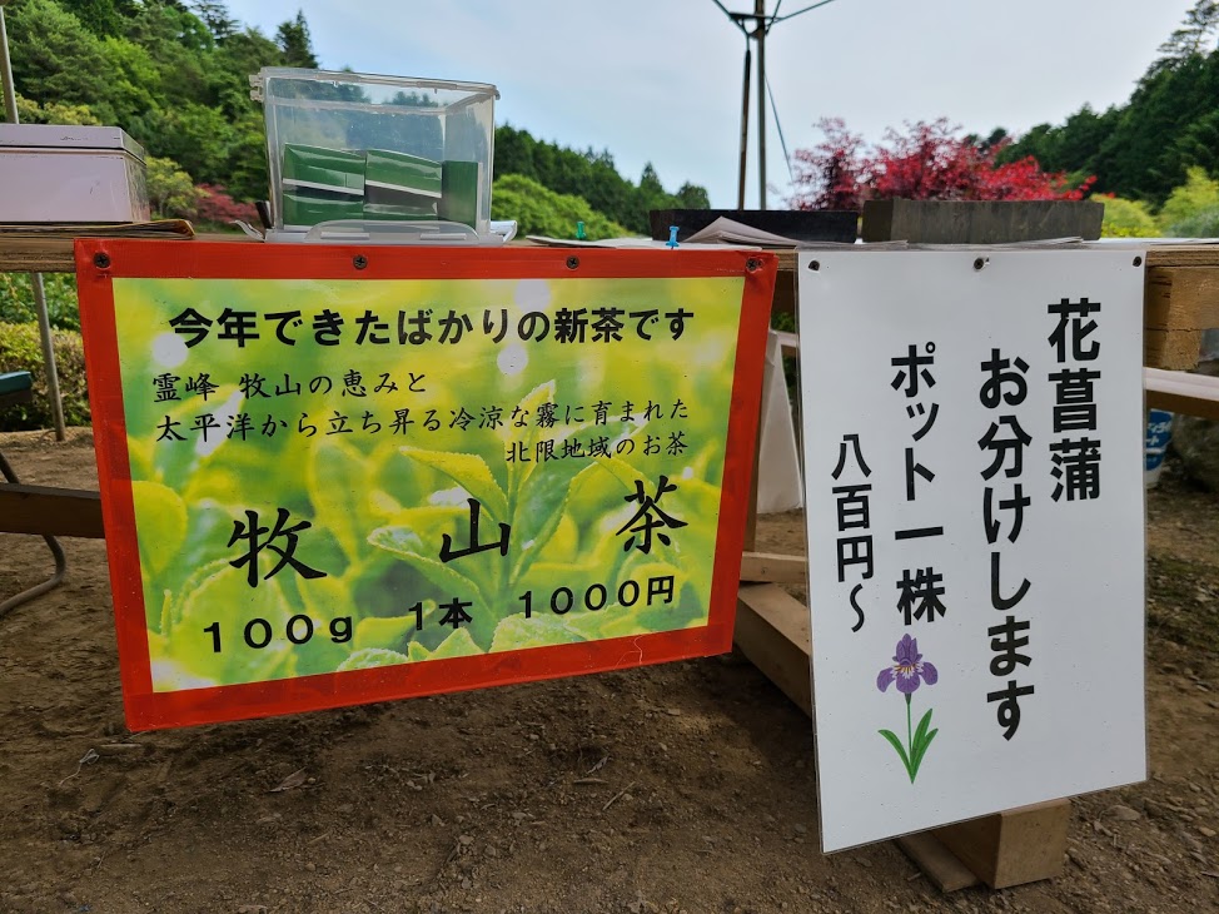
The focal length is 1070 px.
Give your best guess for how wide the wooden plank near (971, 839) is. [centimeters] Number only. 10.1
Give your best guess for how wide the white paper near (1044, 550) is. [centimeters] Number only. 25.1
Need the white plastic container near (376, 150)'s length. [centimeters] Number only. 16.5
